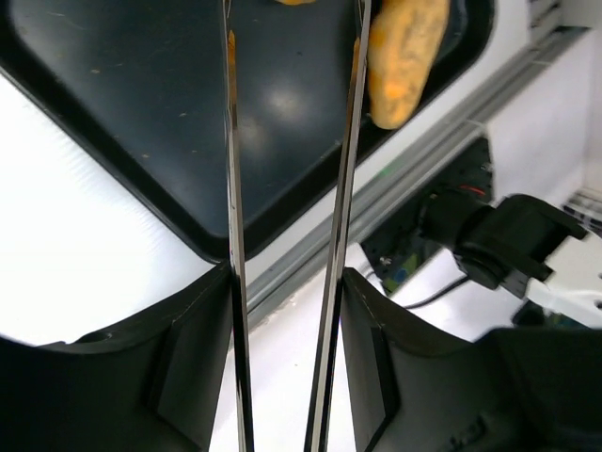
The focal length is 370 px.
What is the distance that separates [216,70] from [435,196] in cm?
27.5

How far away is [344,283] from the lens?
126 mm

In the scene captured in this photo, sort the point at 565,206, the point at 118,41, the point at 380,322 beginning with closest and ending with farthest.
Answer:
the point at 380,322, the point at 118,41, the point at 565,206

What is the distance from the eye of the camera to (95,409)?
5.5 centimetres

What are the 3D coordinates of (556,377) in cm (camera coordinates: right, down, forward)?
(2.2, 1.2, 3.1)

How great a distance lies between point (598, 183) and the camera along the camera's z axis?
0.59m

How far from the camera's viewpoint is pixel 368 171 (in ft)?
1.22

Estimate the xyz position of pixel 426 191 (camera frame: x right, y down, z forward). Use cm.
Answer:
(14.2, -4.3, 41.8)

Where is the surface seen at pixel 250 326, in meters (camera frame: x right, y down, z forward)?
(-0.051, 0.098, 0.376)

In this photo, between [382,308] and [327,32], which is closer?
[382,308]

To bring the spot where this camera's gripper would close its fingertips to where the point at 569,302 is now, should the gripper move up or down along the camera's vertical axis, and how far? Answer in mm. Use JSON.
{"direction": "down", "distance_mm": 41}

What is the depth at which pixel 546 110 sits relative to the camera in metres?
0.47

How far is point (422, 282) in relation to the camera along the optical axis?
50.1cm

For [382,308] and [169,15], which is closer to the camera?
[382,308]

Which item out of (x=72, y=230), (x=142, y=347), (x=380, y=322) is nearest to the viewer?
(x=142, y=347)

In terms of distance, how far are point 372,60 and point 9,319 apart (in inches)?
13.01

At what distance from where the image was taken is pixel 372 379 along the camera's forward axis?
7.7 cm

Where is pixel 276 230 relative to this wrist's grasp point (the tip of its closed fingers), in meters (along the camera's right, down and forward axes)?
(-0.015, -0.016, 0.171)

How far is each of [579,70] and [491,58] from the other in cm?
17.2

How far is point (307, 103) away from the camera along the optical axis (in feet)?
0.99

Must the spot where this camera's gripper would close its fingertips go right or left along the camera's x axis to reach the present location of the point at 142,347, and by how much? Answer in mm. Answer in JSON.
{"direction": "left", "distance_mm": 22}

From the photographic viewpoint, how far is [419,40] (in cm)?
28.4

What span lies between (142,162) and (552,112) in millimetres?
502

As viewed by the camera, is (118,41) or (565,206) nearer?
(118,41)

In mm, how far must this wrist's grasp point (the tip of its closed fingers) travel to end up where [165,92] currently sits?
168

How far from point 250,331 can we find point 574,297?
11.21 inches

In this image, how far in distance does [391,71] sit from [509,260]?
0.19 meters
